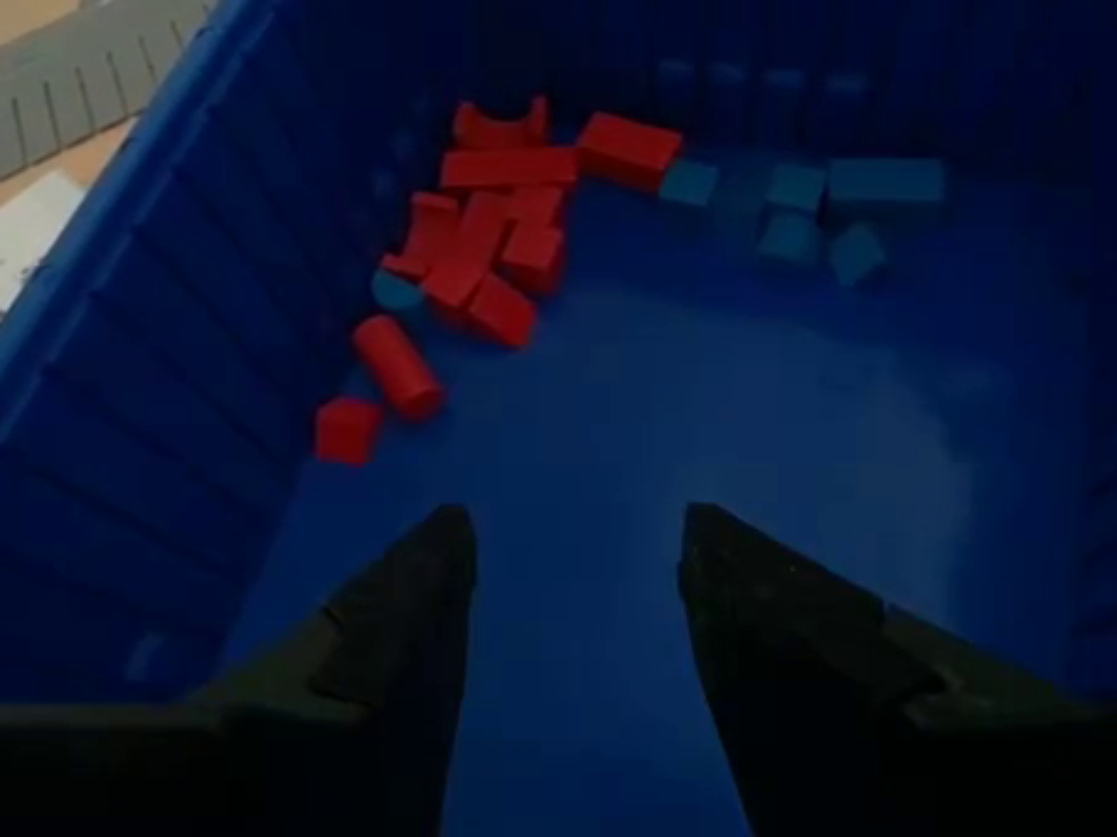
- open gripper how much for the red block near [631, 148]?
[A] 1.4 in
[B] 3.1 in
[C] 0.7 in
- A
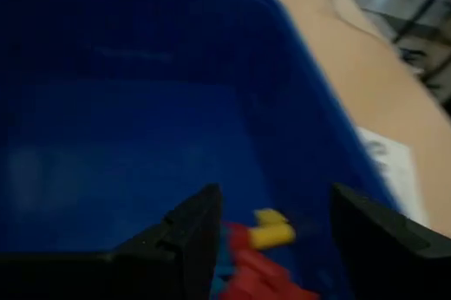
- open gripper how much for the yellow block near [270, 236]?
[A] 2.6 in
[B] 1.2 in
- B
